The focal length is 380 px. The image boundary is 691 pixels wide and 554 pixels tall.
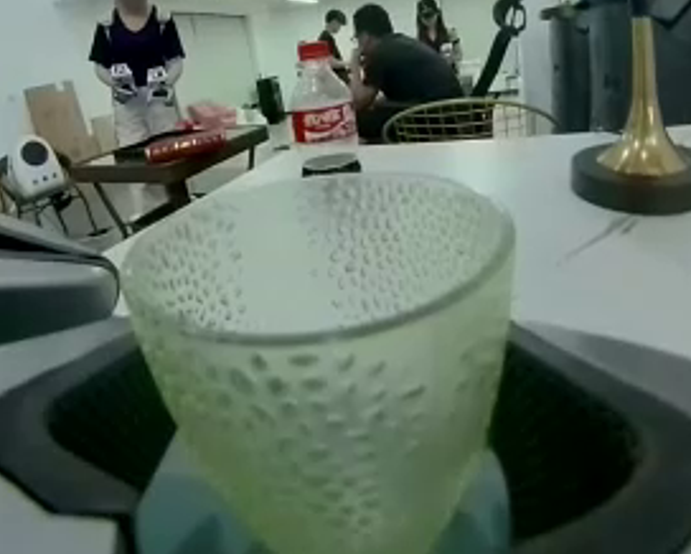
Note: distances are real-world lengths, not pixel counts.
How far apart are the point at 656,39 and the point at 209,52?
6764 mm

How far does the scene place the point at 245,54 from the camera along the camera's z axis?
6.25 m

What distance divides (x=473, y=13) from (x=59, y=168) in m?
6.38

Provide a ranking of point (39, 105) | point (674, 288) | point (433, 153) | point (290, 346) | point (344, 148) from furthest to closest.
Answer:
point (39, 105) → point (433, 153) → point (344, 148) → point (674, 288) → point (290, 346)

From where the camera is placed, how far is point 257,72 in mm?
6257

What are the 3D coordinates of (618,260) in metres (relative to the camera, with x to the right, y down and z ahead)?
(0.166, 0.000, 0.214)

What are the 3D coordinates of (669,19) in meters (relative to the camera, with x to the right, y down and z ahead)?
(0.910, -0.608, 0.704)

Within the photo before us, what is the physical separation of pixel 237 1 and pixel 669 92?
6.72 meters

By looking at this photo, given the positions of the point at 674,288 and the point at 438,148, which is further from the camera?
the point at 438,148

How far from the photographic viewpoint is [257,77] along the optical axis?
6.62 m

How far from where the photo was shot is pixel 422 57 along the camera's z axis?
5.191ft

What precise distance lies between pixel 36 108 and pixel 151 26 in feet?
11.32

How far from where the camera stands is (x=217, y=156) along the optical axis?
1.22m

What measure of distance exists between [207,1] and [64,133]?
3.42m

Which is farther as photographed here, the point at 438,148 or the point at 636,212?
the point at 438,148

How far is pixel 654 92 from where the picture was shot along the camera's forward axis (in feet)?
0.77

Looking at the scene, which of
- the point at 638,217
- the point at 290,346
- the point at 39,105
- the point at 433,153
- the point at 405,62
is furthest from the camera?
the point at 39,105

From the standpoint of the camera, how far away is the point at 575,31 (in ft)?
4.64

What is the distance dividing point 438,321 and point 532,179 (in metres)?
0.34

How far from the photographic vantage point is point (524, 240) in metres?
0.26

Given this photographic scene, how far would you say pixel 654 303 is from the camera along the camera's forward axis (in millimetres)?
179

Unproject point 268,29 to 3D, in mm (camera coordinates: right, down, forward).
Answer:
(-1391, -4292, 5696)

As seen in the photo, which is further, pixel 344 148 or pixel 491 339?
pixel 344 148
